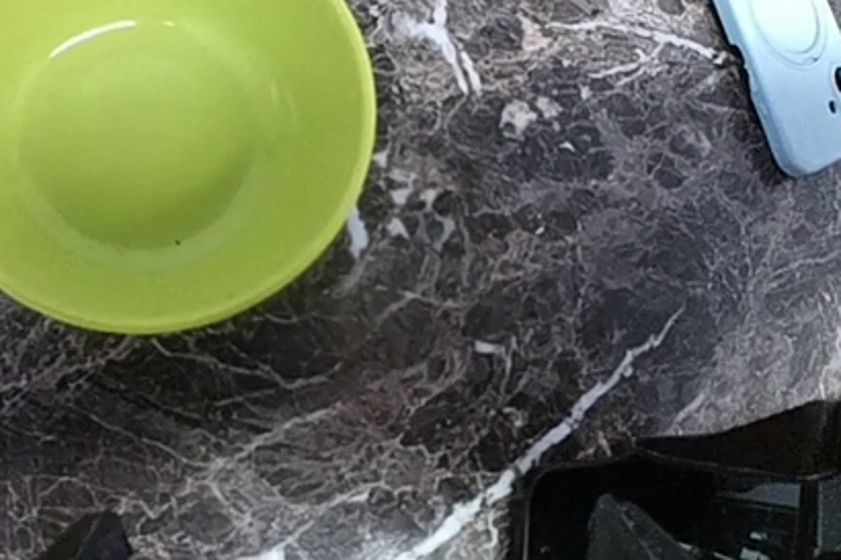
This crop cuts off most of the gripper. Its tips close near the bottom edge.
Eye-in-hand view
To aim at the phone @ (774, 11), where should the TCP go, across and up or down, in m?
right 0.199 metres, up 0.044 metres
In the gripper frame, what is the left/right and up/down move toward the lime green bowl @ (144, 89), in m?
left 0.061 metres, up 0.031 metres
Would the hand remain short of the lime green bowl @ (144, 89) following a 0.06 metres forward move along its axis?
yep
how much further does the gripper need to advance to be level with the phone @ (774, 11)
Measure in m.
0.230 metres
